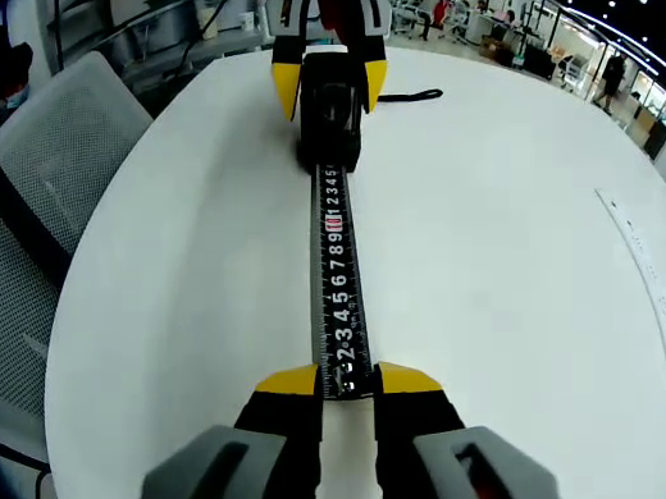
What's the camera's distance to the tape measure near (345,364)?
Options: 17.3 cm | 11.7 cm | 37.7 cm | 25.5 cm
11.7 cm
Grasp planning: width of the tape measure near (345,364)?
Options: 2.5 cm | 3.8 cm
2.5 cm
